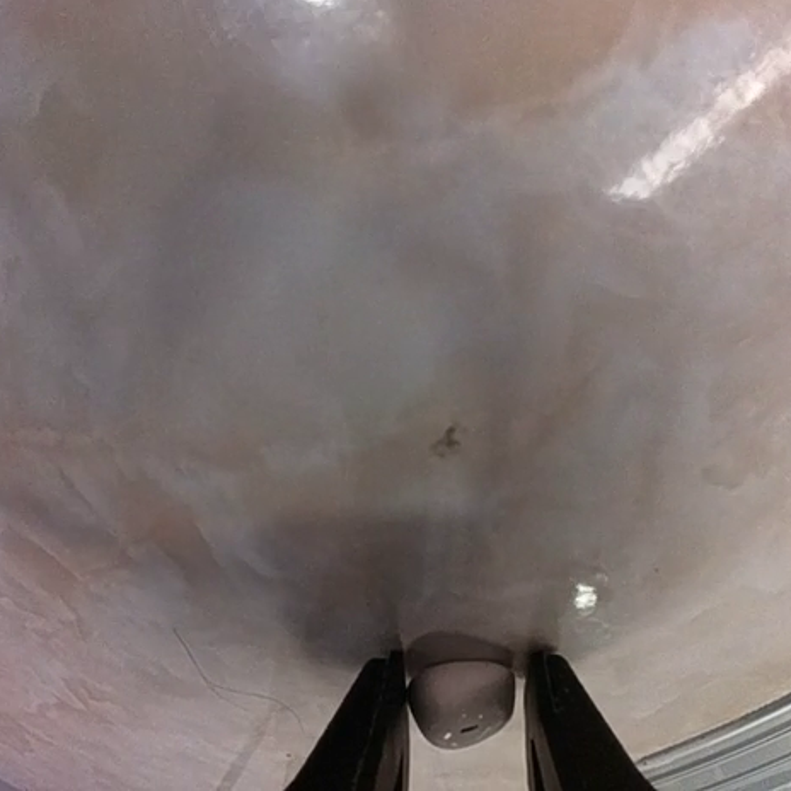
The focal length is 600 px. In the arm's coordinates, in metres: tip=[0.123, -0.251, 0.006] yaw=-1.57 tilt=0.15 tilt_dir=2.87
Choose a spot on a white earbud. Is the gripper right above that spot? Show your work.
White earbud: pixel (461, 703)
Spot straight below the gripper: (464, 680)
Offset right in the image ~ -0.001 m
Offset up in the image ~ 0.002 m
Image right, in the arm's axes = (cos(yaw), sin(yaw)) = (cos(-1.57), sin(-1.57)) = (0.001, -1.000)
Image up, in the arm's axes = (-sin(yaw), cos(yaw)) = (1.000, 0.001)
Move = offset right * image right + offset up * image up = -0.001 * (0.001, -1.000) + 0.002 * (1.000, 0.001) = (0.002, 0.001) m
Goal = tip + move = (0.123, -0.251) + (0.002, 0.001) = (0.125, -0.250) m
Distance to move = sqrt(0.002**2 + 0.001**2) = 0.002 m
Lined up (within 0.02 m)? 0.002 < 0.02, so yes
